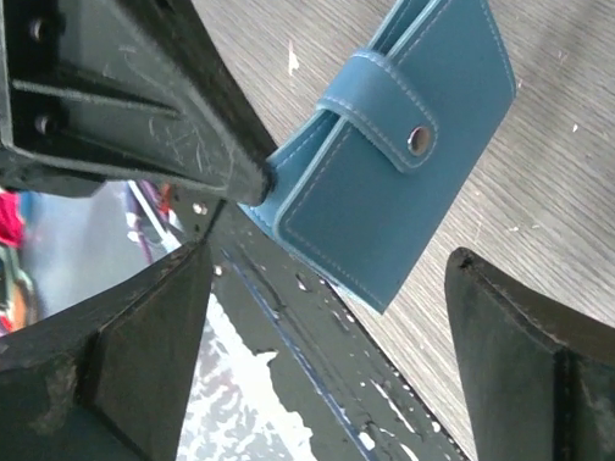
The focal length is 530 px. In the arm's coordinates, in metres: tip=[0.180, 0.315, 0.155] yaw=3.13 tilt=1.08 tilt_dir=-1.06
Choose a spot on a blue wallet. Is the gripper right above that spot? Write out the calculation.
Blue wallet: at (374, 165)
Spot straight below the gripper: (410, 245)
Error right in the image ≈ 0.002 m
Error up in the image ≈ 0.027 m
Image right, in the arm's axes = (cos(yaw), sin(yaw)) = (cos(3.13), sin(3.13)) = (-1.000, 0.012)
Image up, in the arm's axes = (-sin(yaw), cos(yaw)) = (-0.012, -1.000)
Move = error right · image right + error up · image up = 0.002 · (-1.000, 0.012) + 0.027 · (-0.012, -1.000) = (-0.002, -0.027) m
Target = tip + move = (0.180, 0.315) + (-0.002, -0.027) = (0.178, 0.288) m
Distance to move = √((-0.002)² + (-0.027)²) = 0.027 m
Lined up (within 0.02 m)? 0.027 ≥ 0.02, so no
